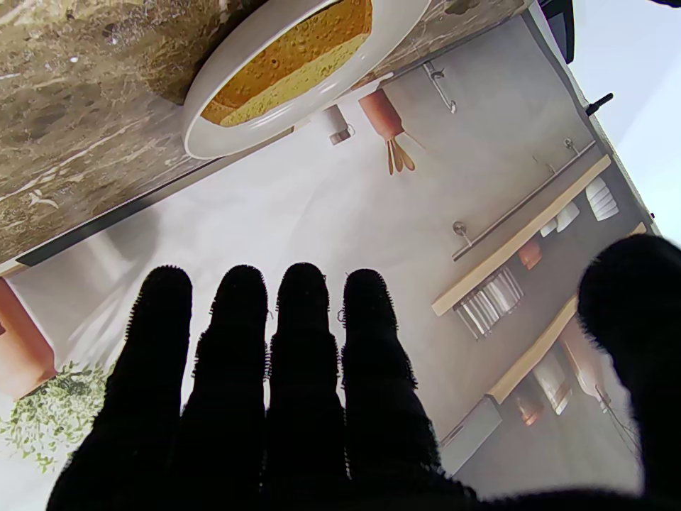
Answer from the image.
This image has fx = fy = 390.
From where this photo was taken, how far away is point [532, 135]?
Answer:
38.8 in
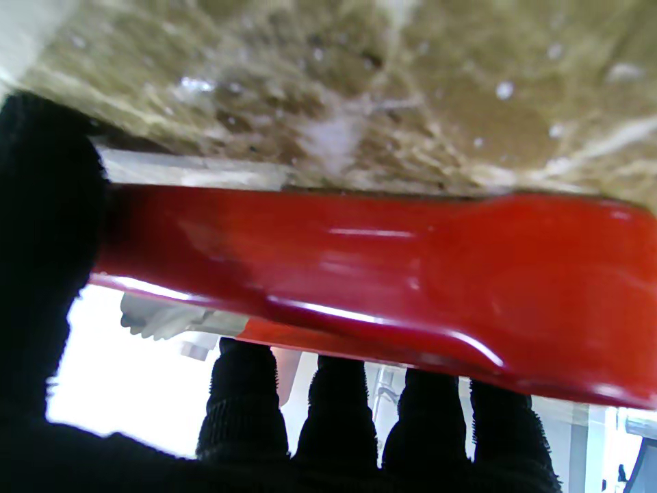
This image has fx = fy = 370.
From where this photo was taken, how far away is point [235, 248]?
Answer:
2.6 in
